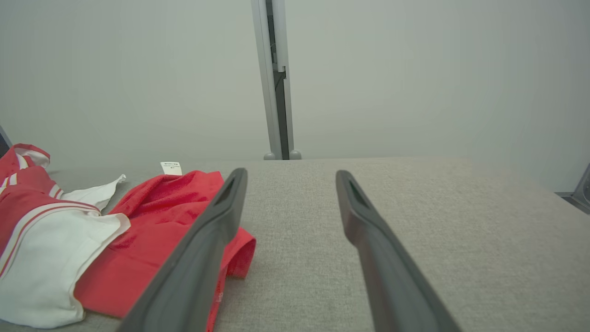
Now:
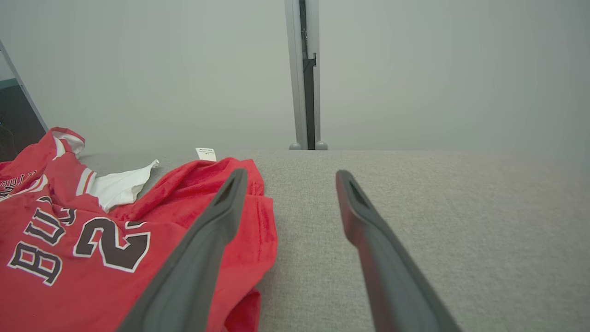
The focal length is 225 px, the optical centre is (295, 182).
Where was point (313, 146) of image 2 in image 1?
[287, 156]
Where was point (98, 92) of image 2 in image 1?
[66, 106]
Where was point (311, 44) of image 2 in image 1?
[280, 58]
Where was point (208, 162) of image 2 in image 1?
[173, 176]
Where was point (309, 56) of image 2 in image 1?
[279, 69]
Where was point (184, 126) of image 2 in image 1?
[156, 138]
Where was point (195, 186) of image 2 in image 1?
[160, 200]
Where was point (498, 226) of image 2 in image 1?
[440, 226]
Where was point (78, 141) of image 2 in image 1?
[43, 157]
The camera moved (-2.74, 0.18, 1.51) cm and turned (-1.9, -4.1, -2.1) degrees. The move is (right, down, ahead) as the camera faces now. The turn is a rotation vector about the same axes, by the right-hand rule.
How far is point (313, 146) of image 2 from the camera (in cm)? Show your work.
Same point in image 1: (287, 156)
Lens distortion: small
With the camera's turn undone = (287, 156) rotated by (1.9, 4.1, 2.1) degrees = (304, 148)
Disparity in x = 304 - 313 = -9 px, too small to triangulate
Depth: about 74.1 cm
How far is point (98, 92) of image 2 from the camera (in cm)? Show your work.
Same point in image 1: (66, 106)
Lens distortion: too large to triangulate
Depth: about 73.9 cm
